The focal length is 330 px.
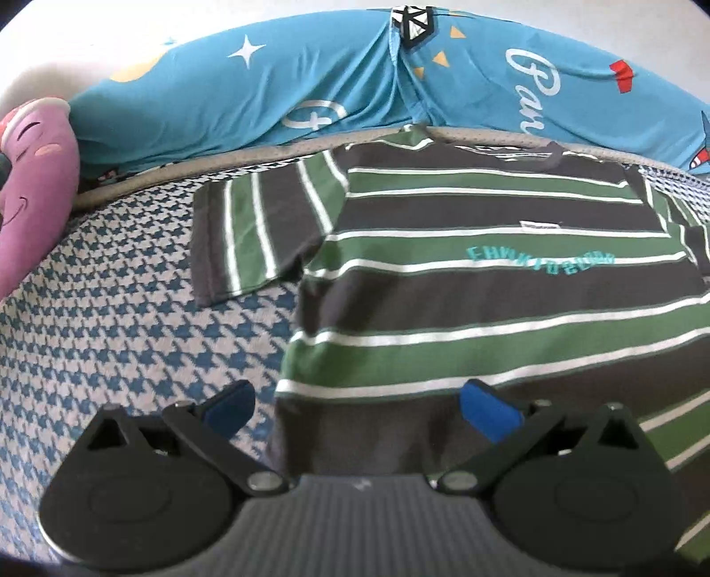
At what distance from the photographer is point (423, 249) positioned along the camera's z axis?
23.0 cm

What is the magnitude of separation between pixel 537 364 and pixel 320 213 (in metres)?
0.191

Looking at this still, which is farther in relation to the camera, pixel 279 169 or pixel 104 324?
pixel 279 169

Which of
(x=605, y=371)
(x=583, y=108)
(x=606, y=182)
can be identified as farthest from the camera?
(x=583, y=108)

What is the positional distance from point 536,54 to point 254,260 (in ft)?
1.389

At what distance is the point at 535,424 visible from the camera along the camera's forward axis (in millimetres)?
78

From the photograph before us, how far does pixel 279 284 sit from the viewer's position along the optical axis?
8.79 inches

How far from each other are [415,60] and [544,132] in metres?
0.196

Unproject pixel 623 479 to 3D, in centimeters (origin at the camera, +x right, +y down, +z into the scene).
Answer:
(5.4, 3.6, 4.6)

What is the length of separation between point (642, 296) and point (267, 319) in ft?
0.940

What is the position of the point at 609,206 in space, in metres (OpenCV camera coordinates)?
(0.252, -0.101, 0.258)

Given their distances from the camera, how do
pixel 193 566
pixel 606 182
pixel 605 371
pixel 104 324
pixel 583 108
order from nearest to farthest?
pixel 193 566 < pixel 605 371 < pixel 104 324 < pixel 606 182 < pixel 583 108

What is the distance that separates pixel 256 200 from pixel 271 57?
201 millimetres

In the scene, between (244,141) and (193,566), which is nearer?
(193,566)

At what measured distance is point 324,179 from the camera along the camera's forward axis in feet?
0.929

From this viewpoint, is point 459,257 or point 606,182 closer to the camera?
point 459,257

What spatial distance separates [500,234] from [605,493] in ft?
0.725

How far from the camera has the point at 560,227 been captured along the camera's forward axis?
240 mm

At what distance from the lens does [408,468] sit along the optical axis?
14.4 centimetres

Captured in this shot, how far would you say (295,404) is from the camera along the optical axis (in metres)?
0.160

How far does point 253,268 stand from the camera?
9.03 inches

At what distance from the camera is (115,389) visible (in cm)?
17.5

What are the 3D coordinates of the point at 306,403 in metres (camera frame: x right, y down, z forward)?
(-0.028, 0.050, 0.162)
